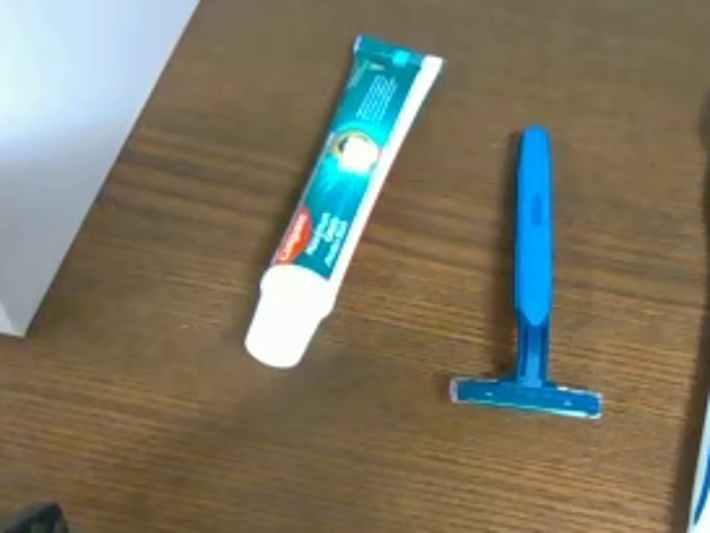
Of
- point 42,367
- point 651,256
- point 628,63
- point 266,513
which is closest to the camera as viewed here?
point 266,513

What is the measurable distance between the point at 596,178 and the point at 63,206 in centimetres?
17.6

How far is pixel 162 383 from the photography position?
247mm

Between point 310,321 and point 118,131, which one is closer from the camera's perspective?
point 310,321

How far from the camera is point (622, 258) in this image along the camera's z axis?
274mm

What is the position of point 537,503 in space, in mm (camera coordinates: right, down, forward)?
(50, 64, 225)

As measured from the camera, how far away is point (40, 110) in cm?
23.7

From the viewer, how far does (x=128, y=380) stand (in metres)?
0.25

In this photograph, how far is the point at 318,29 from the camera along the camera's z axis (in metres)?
0.34

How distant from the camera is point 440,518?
22.3 cm

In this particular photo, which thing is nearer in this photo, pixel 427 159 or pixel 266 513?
pixel 266 513

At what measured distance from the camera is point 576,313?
10.29 inches

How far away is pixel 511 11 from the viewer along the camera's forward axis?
0.35m

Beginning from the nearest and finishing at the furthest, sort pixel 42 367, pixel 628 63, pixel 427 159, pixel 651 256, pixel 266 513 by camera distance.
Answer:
pixel 266 513 → pixel 42 367 → pixel 651 256 → pixel 427 159 → pixel 628 63

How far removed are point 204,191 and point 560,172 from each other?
0.405 feet

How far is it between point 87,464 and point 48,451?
0.037ft

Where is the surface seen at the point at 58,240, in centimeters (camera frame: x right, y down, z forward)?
(-8.6, -0.8, 26.4)

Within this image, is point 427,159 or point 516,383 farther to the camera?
point 427,159

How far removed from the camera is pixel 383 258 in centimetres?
27.4

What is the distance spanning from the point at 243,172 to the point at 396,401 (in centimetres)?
10.0

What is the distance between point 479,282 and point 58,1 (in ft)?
0.47

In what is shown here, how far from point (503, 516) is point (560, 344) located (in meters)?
0.06

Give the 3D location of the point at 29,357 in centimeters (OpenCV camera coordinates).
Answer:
(-8.9, 2.5, 25.2)
